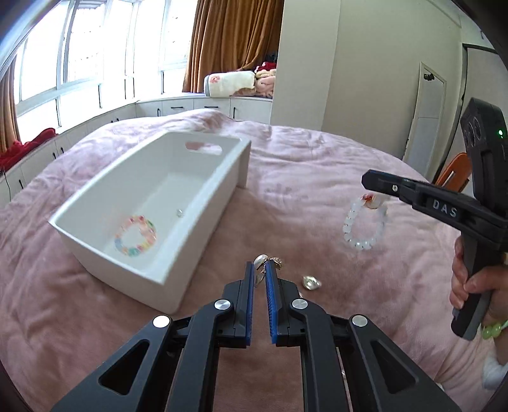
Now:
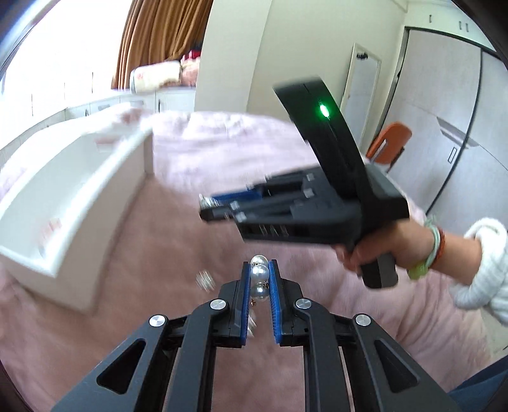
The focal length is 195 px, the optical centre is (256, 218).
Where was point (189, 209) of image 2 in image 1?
[284, 226]
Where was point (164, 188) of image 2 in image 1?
[257, 202]
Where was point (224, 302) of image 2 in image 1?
on the gripper
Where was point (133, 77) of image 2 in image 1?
[207, 82]
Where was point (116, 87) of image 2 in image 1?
[188, 90]
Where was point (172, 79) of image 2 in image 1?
[247, 88]
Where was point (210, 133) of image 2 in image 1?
[294, 149]
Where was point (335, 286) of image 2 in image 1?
[402, 315]
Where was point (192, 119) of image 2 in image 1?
[274, 133]
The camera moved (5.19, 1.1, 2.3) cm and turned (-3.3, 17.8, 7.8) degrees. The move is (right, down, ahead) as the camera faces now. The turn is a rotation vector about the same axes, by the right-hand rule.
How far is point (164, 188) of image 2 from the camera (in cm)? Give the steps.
Same point in image 1: (257, 202)
Lens distortion: too large to triangulate
Estimated depth: about 32.5 cm
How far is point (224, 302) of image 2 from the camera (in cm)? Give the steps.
Same point in image 1: it moves with the camera, so can't triangulate
Estimated depth: about 7.5 cm
